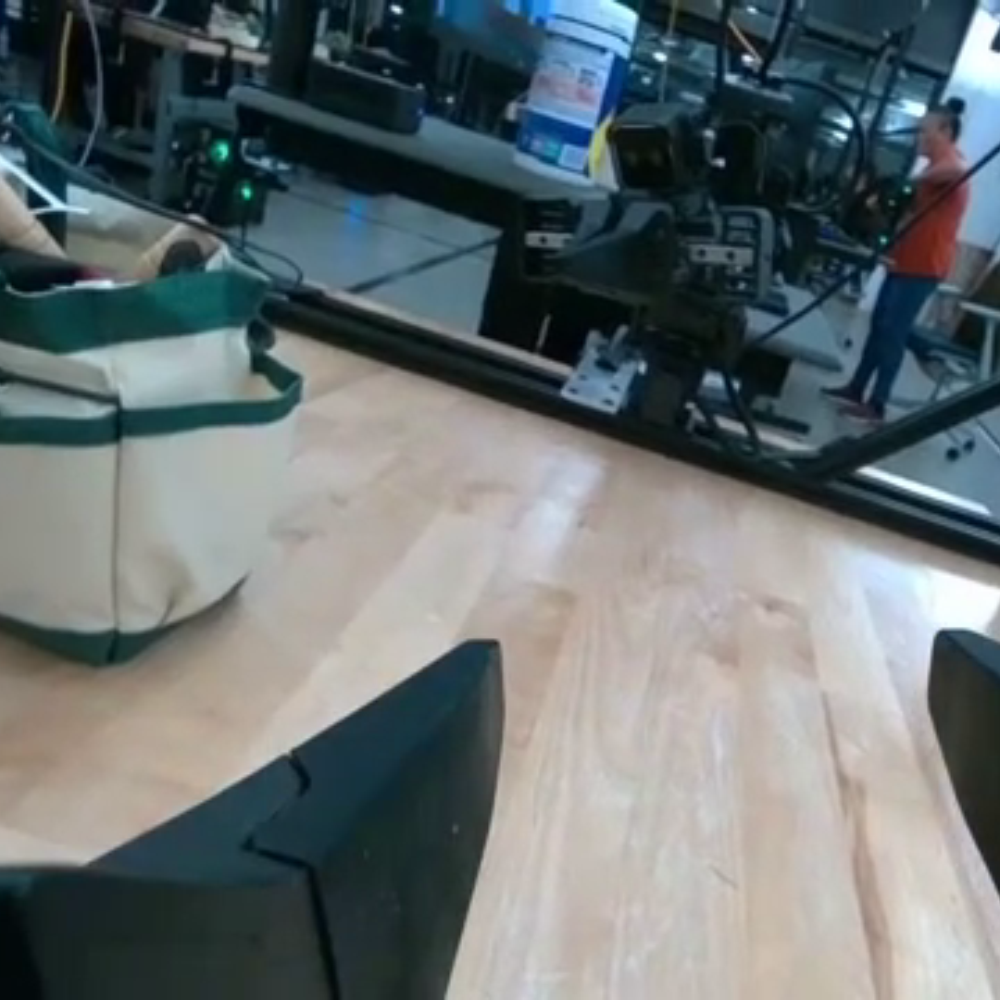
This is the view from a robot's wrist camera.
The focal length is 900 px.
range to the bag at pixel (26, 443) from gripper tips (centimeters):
26
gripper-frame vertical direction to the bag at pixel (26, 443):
down
